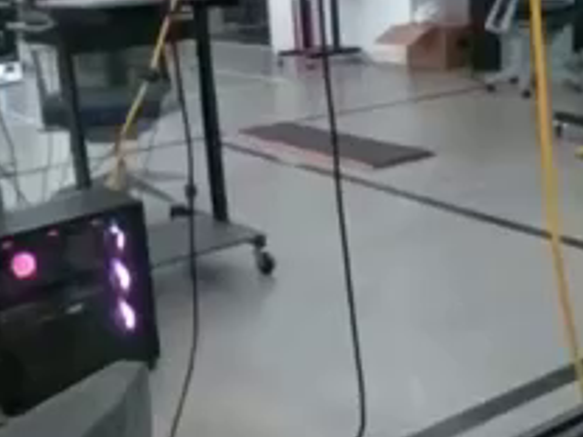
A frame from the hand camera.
Pick the nearer of point column 399, row 284 and point column 447, row 158.
Point column 399, row 284, I think.
Pick the nearer of point column 107, row 88 and point column 444, row 334.
Point column 444, row 334, I think.
Pick the nearer of point column 477, row 63 and point column 169, row 357.
Point column 169, row 357, I think.
Work out how far point column 107, row 88 is from point column 169, row 357. Measure in feet.
I get 3.0 feet.
point column 517, row 401 further than 8.2 feet from cam
Write 1 for yes and 0 for no.
0
